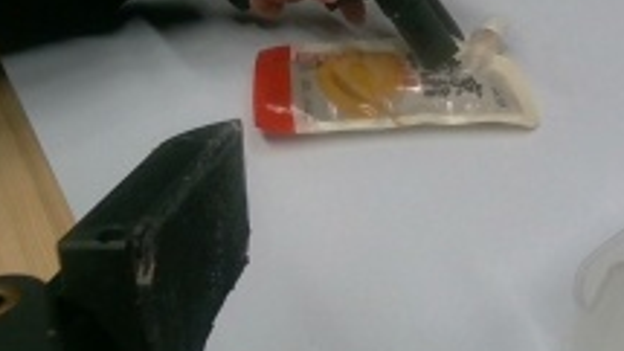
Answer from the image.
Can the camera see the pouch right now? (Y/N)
Y
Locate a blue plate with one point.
This image doesn't seem to have a blue plate in it.
